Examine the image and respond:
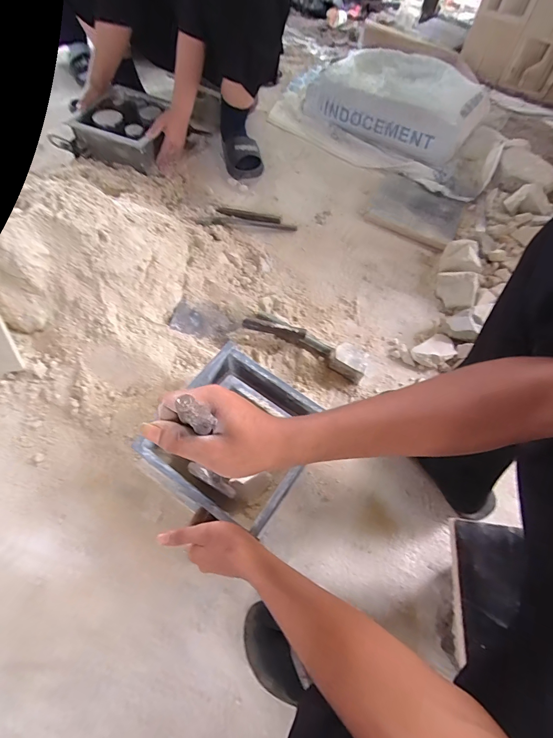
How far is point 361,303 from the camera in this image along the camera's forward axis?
2.764 feet

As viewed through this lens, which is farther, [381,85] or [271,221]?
[381,85]

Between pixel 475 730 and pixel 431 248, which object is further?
pixel 431 248

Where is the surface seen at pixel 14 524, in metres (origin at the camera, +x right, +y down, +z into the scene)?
(-0.419, 0.248, 0.561)

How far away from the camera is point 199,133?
99.8cm

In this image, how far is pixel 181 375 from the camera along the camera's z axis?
675 millimetres

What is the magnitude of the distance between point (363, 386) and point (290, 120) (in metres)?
0.993

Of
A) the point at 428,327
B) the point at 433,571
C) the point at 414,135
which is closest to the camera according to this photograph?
the point at 433,571

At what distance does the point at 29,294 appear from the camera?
2.046 feet

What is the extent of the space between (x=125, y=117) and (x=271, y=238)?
49.7 centimetres

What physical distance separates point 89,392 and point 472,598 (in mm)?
681

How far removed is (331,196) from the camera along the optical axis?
1.015 metres

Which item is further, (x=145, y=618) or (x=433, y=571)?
(x=433, y=571)

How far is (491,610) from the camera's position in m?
0.445

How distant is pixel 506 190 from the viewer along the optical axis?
3.523 feet

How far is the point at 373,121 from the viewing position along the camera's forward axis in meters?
1.116

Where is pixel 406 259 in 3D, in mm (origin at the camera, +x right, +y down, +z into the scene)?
(346, -293, 935)

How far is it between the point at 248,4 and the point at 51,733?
4.402 feet

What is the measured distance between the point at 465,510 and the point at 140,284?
28.25 inches

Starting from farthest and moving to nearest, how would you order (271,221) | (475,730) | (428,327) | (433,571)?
(271,221) > (428,327) > (433,571) > (475,730)

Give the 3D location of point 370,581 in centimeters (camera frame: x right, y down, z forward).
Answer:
(15.1, 34.4, 56.7)

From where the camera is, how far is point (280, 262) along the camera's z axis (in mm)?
879

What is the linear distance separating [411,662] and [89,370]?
0.637 m
